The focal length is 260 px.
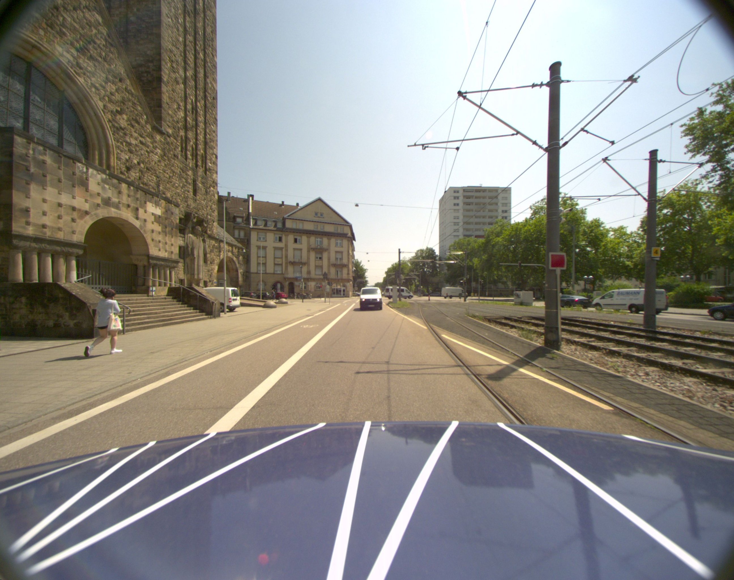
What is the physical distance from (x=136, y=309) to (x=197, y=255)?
39.2 feet

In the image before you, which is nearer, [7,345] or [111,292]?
[7,345]

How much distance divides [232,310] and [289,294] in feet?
131

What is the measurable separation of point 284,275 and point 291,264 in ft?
9.98

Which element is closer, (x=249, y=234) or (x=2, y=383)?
(x=2, y=383)

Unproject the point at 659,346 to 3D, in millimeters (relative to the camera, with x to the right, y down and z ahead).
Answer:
(8818, 1634, 7813)

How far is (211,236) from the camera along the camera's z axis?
24.9 metres

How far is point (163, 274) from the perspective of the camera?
1483 centimetres

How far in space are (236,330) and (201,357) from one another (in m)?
4.71

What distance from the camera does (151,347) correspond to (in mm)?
7965

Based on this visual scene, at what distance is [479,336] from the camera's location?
8.83 meters

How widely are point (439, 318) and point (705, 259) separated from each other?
64054 mm

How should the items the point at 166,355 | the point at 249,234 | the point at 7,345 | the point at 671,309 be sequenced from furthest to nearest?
the point at 249,234, the point at 671,309, the point at 7,345, the point at 166,355

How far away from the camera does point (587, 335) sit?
10.1m

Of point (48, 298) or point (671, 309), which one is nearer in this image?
point (48, 298)

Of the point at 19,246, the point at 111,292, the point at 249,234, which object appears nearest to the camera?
the point at 19,246

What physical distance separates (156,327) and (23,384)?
260 inches

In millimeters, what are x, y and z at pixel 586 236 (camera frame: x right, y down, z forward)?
(44024, -11277, 52040)

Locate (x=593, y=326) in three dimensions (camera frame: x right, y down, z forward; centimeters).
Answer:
(1083, 159, 1242)

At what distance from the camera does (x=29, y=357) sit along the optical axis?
666cm

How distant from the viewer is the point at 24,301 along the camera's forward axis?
8.33 m

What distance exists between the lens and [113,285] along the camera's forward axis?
48.3 feet

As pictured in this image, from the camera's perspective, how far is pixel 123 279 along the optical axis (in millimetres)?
14688
